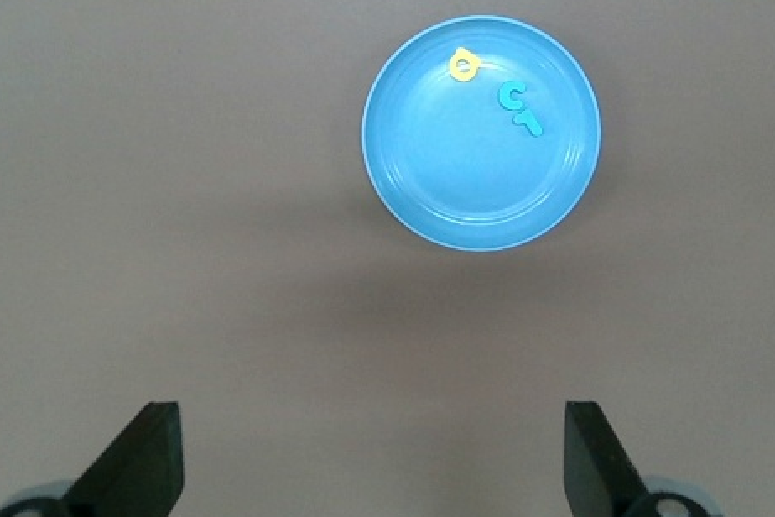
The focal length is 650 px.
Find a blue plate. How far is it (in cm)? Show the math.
Position in the image: (480, 120)
Edge pixels: (363, 133), (599, 133)
Size in the image = 599 - 363 = 236 px
Physical size ≈ 19.6 cm
Distance = focal length · physical size / size in the image = 650 · 19.6 / 236 = 54.0 cm
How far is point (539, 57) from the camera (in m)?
0.54
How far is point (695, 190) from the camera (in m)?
0.57
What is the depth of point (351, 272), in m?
0.59
